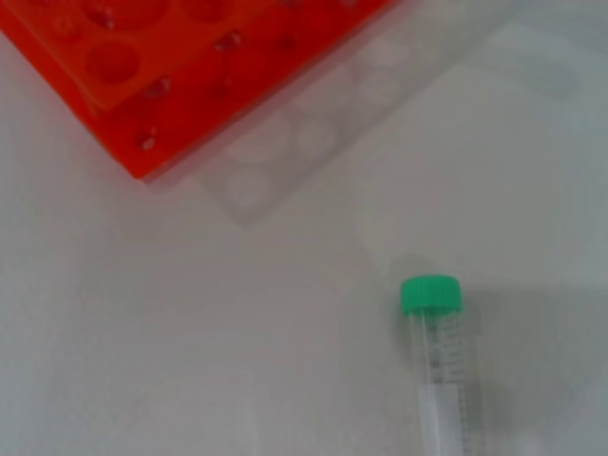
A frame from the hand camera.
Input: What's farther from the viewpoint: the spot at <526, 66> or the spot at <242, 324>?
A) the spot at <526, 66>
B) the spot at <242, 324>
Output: A
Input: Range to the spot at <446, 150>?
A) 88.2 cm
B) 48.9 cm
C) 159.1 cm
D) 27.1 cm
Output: D
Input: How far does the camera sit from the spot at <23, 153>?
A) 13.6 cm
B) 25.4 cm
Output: B
